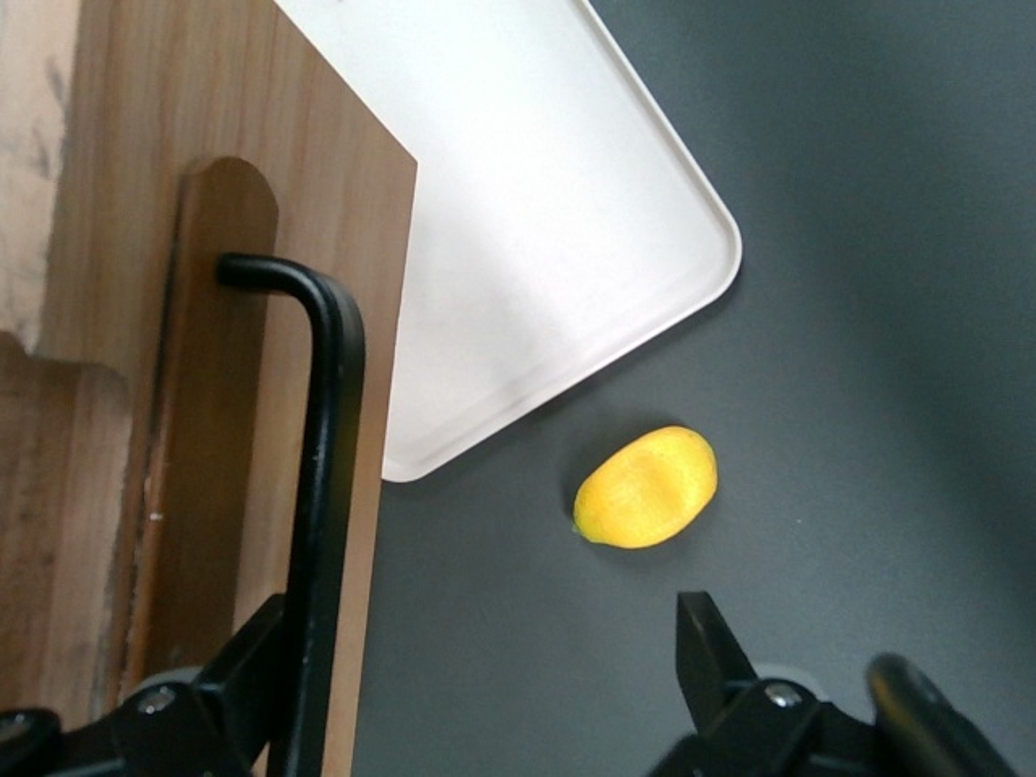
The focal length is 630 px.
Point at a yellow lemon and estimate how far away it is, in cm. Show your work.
Pixel: (643, 488)
Edges: (588, 539), (708, 443)
Apparent span = √((708 - 588)² + (539 - 443)²) = 154 px
Physical span ≈ 8.3 cm
Distance from the camera = focal length · physical span / apparent span = 630 · 8.3 / 154 = 34.0 cm
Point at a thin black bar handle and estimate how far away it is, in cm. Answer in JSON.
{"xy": [332, 488], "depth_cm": 12.4}
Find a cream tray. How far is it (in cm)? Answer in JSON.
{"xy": [534, 209], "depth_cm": 38.3}
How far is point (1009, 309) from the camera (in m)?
0.330
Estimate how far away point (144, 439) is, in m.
0.123
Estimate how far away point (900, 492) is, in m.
0.340
